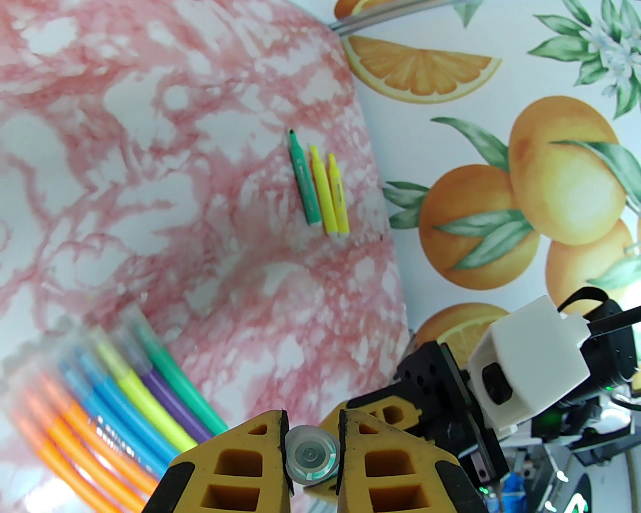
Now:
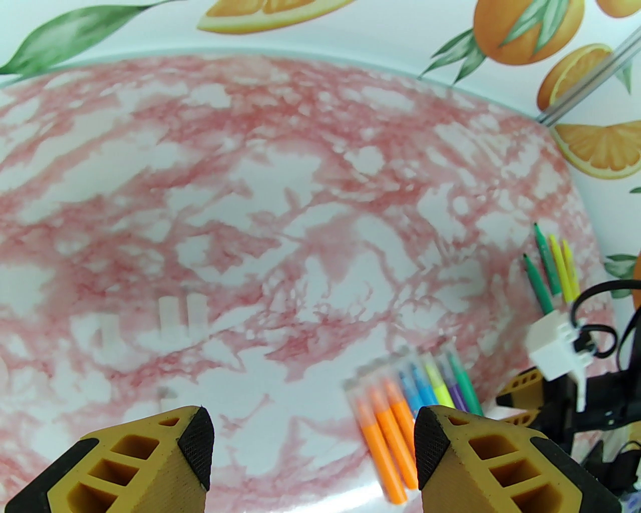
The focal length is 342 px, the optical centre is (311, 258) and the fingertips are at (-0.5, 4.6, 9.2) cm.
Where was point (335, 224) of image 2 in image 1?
out of view
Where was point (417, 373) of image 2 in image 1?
[86, 362]
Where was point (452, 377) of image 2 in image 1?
[143, 359]
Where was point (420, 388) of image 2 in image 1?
[95, 383]
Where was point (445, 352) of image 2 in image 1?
[127, 322]
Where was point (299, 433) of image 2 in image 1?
out of view
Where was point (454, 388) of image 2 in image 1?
[151, 375]
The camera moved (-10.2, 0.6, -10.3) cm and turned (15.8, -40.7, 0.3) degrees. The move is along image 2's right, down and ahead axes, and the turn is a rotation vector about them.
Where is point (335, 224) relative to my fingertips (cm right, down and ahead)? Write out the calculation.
In image 1: out of view, so can't triangulate
Estimated depth ~ 32.4 cm
Right of the camera = (x - centre x) * depth / focal length = (335 - 311) * 32.4 / 342 = 2.3 cm
Down from the camera = (y - centre y) * depth / focal length = (224 - 258) * 32.4 / 342 = -3.2 cm
Offset = (right, down, depth) - fingertips = (2.3, -3.2, 32.4) - (-0.5, 4.6, 9.2) = (2.8, -7.8, 23.2) cm
Is that point where the fingertips would close? no
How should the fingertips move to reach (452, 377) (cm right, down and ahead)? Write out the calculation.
In image 1: (143, 359)
Lens distortion: too large to triangulate
Estimated depth ~ 29.8 cm
Right of the camera ~ 13.8 cm
Down from the camera ~ 11.7 cm
Offset = (right, down, depth) - fingertips = (13.8, 11.7, 29.8) - (-0.5, 4.6, 9.2) = (14.3, 7.1, 20.6) cm
Is that point where the fingertips would close? no
